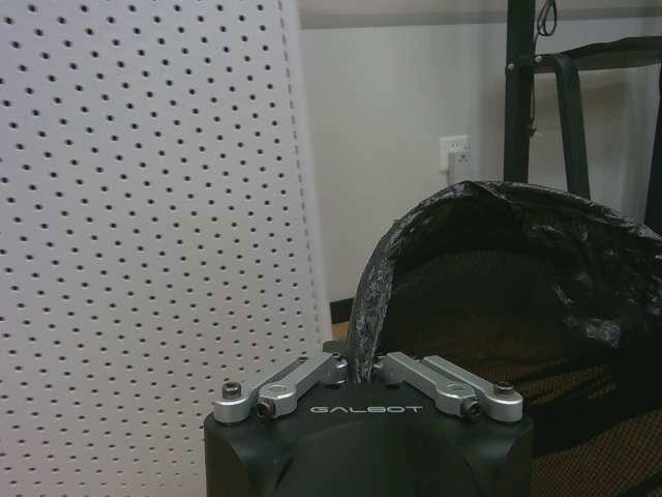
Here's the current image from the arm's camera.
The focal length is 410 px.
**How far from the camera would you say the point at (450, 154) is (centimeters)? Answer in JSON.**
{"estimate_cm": 102.0}

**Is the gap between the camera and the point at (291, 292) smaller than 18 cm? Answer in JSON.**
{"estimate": false}

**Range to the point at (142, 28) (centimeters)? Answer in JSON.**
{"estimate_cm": 32.1}

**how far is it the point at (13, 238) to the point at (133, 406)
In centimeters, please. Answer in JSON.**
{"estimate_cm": 18.6}

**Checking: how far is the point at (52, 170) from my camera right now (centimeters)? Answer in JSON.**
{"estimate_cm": 32.5}

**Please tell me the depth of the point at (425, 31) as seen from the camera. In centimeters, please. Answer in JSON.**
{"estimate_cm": 93.5}

